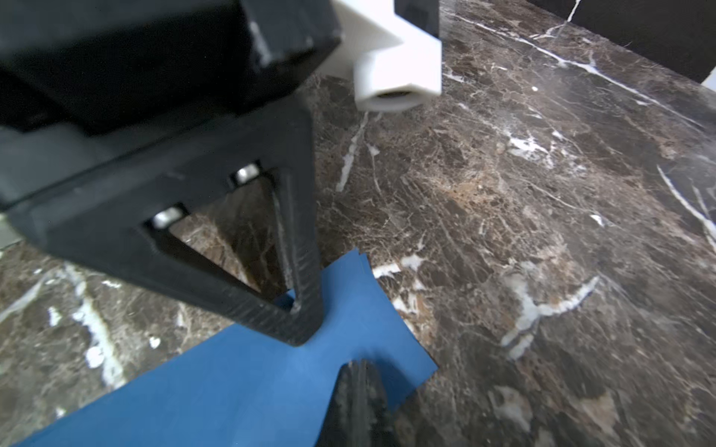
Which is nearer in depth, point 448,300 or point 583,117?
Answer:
point 448,300
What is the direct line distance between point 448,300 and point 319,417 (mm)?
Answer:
72mm
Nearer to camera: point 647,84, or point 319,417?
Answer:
point 319,417
